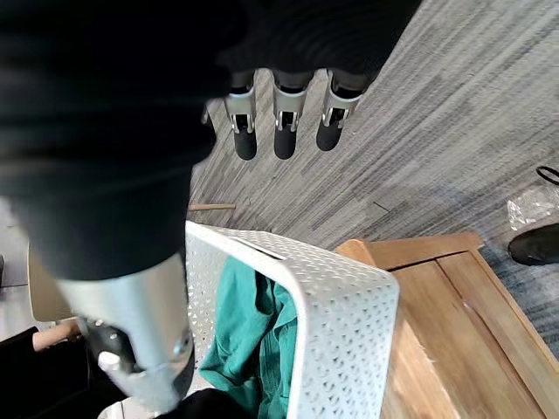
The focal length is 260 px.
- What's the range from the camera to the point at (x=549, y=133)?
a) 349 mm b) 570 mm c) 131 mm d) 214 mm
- b
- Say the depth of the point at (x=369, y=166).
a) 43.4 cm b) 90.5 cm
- b
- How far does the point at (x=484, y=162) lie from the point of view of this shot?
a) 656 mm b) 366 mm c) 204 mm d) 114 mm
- a
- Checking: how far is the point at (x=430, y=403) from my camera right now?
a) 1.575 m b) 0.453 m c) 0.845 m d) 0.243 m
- d
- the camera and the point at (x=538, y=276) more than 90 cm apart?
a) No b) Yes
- a
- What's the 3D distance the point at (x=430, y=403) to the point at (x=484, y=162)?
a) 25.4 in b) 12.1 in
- a
